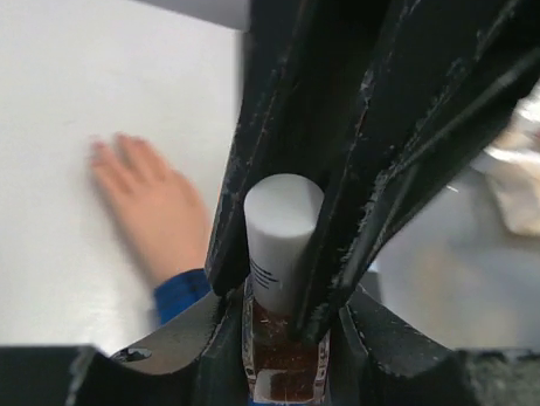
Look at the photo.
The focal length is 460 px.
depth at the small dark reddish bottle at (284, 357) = 5 in
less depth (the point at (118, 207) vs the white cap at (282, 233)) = the white cap at (282, 233)
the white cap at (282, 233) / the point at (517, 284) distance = 24 in
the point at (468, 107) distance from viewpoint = 3 in
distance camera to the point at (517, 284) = 23 in
